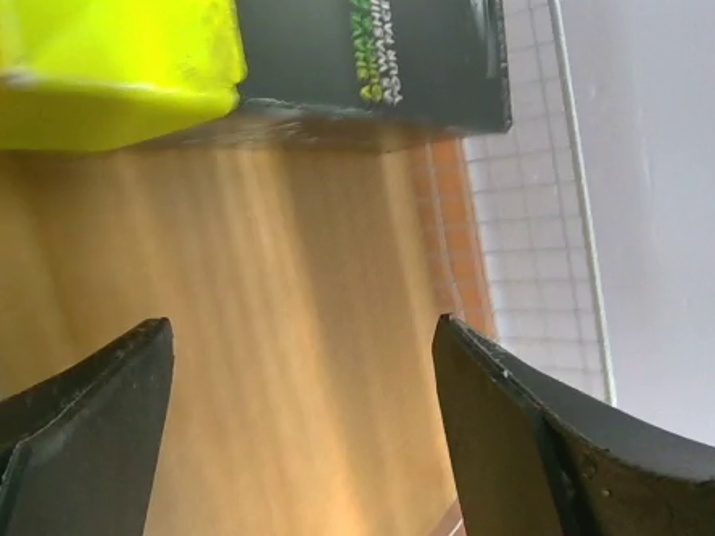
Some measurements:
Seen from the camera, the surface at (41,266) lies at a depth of 0.145 m.
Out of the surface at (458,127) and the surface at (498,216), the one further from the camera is the surface at (498,216).
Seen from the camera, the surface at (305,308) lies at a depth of 0.221 m.
